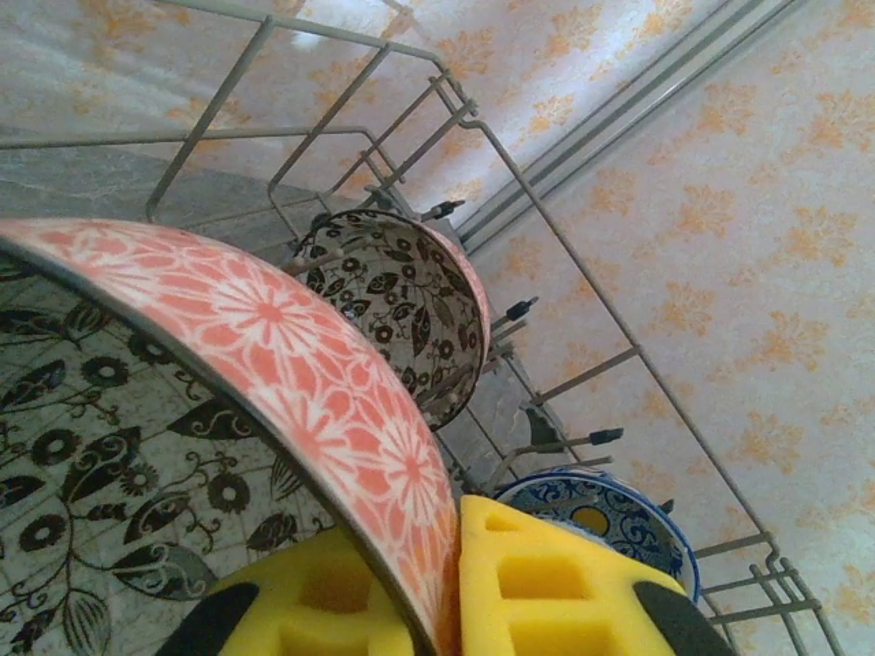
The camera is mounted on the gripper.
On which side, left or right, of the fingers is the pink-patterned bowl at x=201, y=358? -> left
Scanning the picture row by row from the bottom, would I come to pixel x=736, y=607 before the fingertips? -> yes
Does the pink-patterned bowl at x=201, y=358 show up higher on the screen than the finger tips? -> yes
